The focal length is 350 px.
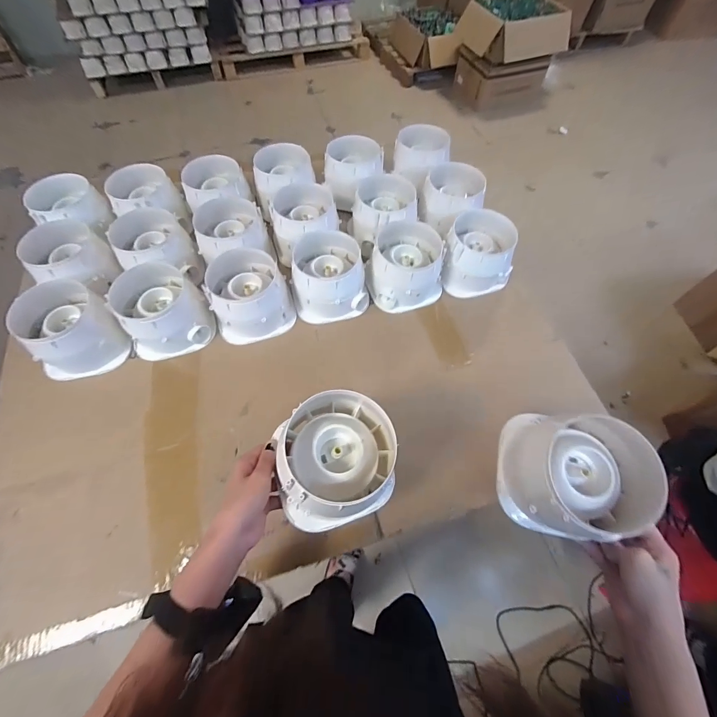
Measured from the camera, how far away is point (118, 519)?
488 millimetres

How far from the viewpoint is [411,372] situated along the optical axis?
61.5 cm

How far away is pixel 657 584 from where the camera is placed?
347 millimetres

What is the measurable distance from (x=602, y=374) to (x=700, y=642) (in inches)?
38.81

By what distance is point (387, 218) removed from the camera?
0.651 meters

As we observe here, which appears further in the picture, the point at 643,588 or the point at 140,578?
the point at 140,578

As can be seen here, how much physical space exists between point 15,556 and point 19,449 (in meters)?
0.148

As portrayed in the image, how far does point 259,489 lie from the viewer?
36.5 cm

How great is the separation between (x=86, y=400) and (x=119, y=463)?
0.134 meters

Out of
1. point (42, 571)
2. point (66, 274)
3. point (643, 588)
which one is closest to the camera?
point (643, 588)

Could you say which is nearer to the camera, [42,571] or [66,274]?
[42,571]

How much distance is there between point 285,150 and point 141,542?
2.447 feet

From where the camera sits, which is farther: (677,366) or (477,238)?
(677,366)

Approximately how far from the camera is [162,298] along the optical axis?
0.604 m

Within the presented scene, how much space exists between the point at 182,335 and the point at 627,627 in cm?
67.4

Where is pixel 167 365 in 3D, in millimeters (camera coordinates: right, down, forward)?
(-324, 12, 594)

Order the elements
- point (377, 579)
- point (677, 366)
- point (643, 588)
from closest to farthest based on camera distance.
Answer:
point (643, 588) < point (377, 579) < point (677, 366)

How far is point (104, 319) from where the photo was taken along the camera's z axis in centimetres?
55.1

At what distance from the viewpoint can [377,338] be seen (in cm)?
63.5

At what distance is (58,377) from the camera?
0.582 meters

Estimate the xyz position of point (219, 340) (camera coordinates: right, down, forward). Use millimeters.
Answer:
(-246, -32, 619)

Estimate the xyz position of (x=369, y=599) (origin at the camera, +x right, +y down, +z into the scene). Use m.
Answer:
(0.037, 0.833, 1.205)

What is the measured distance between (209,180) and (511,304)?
0.650 m
